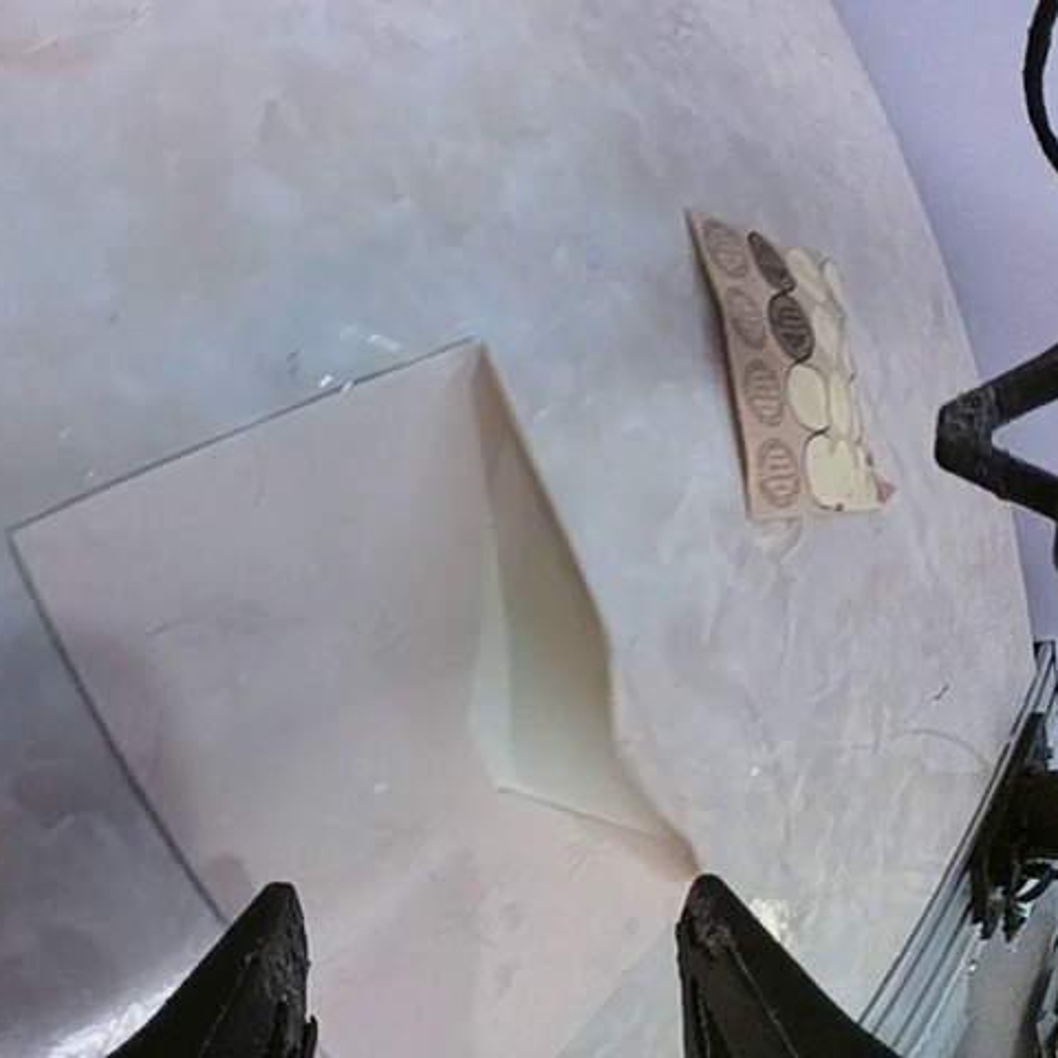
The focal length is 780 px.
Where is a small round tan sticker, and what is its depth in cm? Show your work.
Pixel: (776, 468)
Opposite edges: (778, 439), (778, 508)
Size in the image = 508 - 439 = 69 px
True size ≈ 2.4 cm
Distance = focal length · true size / size in the image = 780 · 2.4 / 69 = 27.1 cm
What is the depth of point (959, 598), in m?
0.39
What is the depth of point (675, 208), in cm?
25.1
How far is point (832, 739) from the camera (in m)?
0.26
